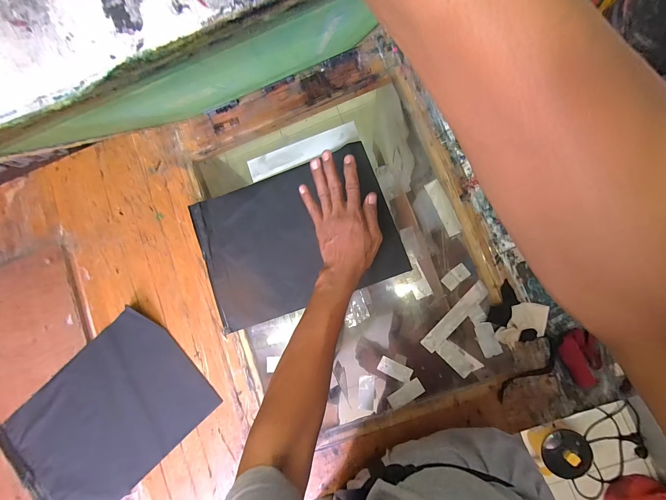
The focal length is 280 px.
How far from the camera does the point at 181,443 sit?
49.4 cm

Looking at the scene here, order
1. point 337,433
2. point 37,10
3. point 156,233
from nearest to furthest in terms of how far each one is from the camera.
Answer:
point 37,10, point 337,433, point 156,233

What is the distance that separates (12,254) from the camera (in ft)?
1.852

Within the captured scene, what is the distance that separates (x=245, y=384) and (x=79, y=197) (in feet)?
1.617

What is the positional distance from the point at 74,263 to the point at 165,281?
189 millimetres

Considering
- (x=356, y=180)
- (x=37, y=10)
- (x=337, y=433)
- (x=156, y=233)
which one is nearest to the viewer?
(x=37, y=10)

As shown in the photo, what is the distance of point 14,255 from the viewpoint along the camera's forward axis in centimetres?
56.5

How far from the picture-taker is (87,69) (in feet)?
0.408

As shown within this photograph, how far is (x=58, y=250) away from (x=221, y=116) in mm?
412

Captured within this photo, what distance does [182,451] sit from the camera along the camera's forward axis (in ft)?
1.615

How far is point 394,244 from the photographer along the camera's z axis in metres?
0.502

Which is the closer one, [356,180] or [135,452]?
[356,180]

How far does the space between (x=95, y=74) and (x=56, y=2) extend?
0.97 inches

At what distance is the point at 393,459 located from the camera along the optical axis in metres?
0.402

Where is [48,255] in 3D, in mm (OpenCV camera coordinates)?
(-554, 11, 552)

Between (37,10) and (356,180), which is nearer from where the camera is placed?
(37,10)

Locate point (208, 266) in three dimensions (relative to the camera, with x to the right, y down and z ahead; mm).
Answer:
(-231, 31, 523)

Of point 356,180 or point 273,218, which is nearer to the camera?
point 356,180

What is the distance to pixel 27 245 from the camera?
564 mm

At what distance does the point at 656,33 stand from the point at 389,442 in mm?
650

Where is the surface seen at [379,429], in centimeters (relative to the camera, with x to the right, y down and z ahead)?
(7.7, 29.7, 46.9)

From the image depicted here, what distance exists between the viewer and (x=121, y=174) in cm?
55.9

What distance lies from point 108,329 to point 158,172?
12.13 inches
